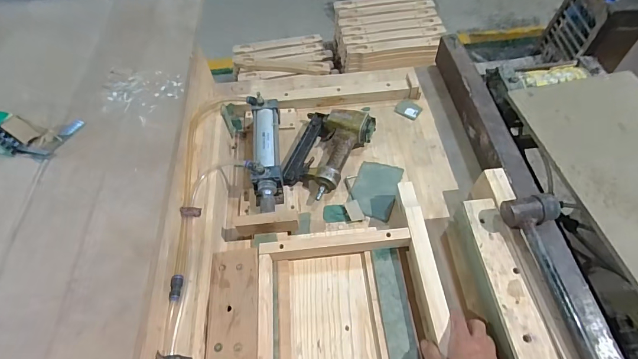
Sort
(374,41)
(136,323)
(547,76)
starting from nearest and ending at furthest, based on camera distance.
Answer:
1. (136,323)
2. (547,76)
3. (374,41)

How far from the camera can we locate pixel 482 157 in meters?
0.74

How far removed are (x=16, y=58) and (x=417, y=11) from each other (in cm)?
169.5

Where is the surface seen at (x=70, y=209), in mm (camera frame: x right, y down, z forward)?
(-406, 50, 549)

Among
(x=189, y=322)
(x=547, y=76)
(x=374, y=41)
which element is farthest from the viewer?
(x=374, y=41)

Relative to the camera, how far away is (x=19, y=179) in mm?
581

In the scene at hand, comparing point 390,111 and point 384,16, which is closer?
point 390,111

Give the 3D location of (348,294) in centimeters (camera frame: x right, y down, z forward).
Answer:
(5.2, 20.6, 60.2)

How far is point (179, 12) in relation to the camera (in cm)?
83.5

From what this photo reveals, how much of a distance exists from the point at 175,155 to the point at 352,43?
124.7 centimetres

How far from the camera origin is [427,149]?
79.2 cm

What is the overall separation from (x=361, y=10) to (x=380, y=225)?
1495 mm

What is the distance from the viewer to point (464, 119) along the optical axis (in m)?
0.80

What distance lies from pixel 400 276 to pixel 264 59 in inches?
57.64

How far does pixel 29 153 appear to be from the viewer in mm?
616

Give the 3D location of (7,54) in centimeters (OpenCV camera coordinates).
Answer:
(-66.7, -26.8, 72.2)

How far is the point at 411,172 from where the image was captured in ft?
2.48

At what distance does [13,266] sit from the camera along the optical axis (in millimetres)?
505

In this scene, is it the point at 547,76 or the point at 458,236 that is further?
the point at 547,76

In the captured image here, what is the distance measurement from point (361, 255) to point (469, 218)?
207mm

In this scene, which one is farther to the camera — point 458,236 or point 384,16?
point 384,16

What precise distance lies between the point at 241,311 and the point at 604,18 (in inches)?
83.35

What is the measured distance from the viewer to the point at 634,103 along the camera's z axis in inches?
26.97
